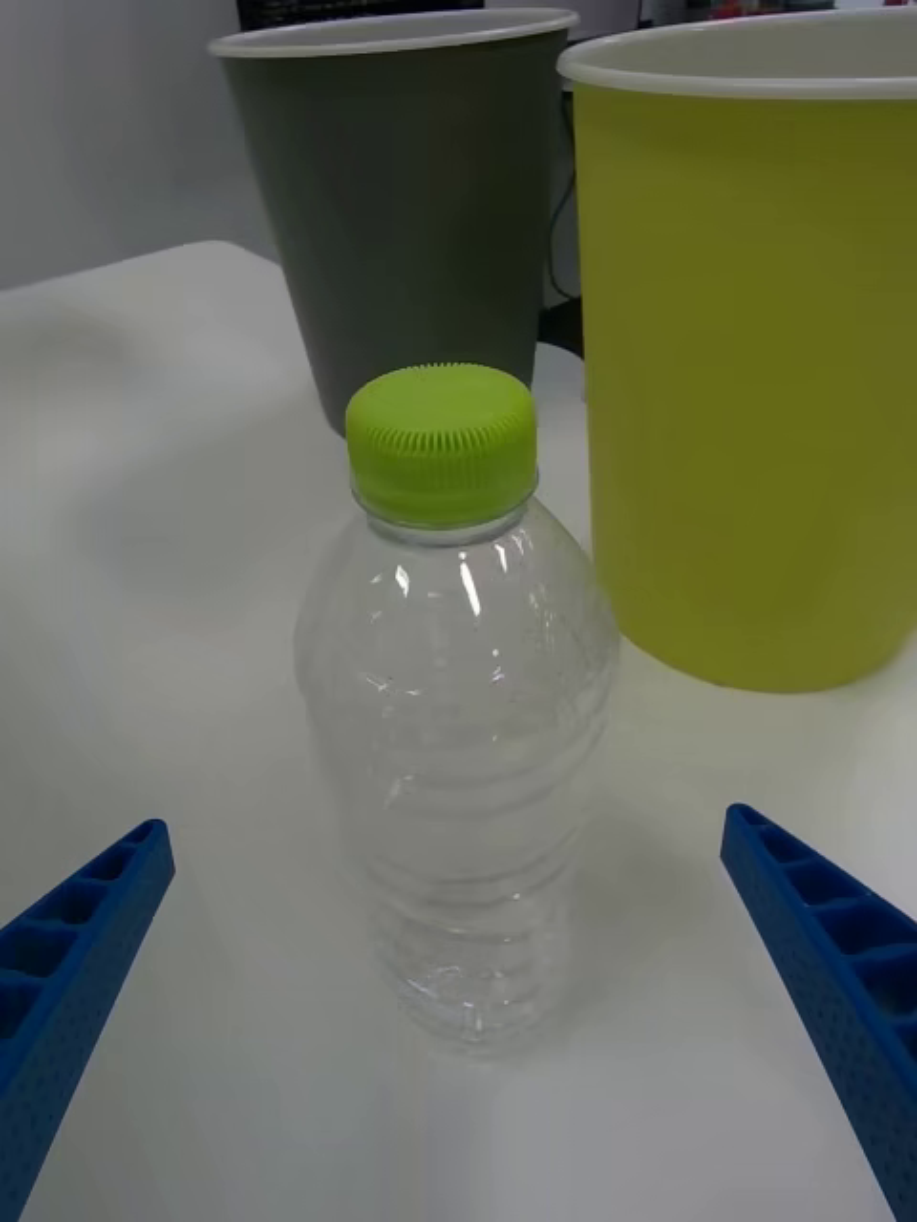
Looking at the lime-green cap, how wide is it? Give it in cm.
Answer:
3.0
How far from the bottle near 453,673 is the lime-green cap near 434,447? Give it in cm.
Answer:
3.9
